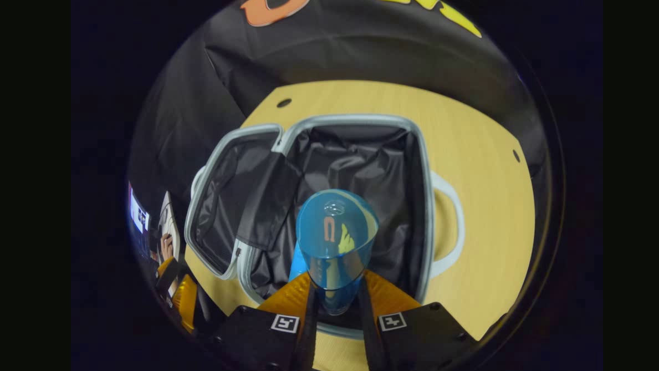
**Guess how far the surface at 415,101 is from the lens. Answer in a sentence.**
The camera sees the surface at 415,101 at a depth of 39.3 cm.

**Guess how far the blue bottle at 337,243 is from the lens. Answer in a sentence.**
The camera sees the blue bottle at 337,243 at a depth of 7.3 cm.

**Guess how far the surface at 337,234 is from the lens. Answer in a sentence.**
The camera sees the surface at 337,234 at a depth of 7.5 cm.

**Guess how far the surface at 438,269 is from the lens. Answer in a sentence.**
The camera sees the surface at 438,269 at a depth of 16.6 cm.

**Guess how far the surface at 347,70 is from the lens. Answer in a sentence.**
The camera sees the surface at 347,70 at a depth of 48.7 cm.

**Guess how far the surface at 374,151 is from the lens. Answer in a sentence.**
The camera sees the surface at 374,151 at a depth of 30.2 cm.

